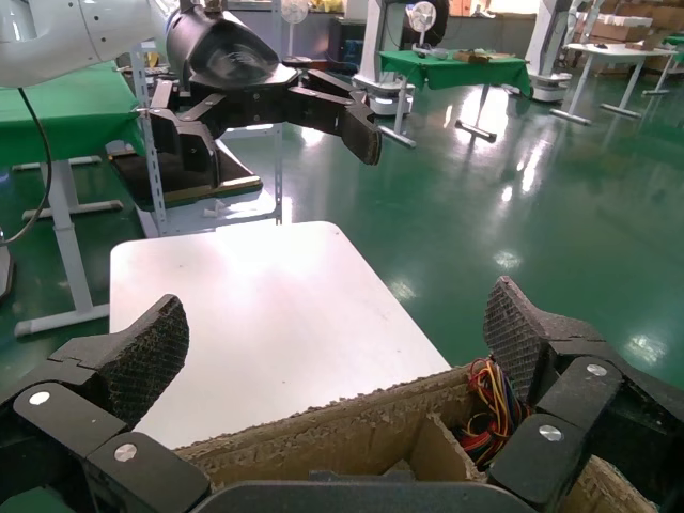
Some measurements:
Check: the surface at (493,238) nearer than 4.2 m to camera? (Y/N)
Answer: Y
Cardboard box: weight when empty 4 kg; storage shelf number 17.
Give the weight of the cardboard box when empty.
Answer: 4 kg
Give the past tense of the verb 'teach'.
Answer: Taught
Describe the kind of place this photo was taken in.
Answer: It looks like a large indoor workshop or lab with a shiny floor.
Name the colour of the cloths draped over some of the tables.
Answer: The cloths are green.
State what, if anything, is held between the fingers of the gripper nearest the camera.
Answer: The gripper's fingers are open and don't appear to be holding anything.
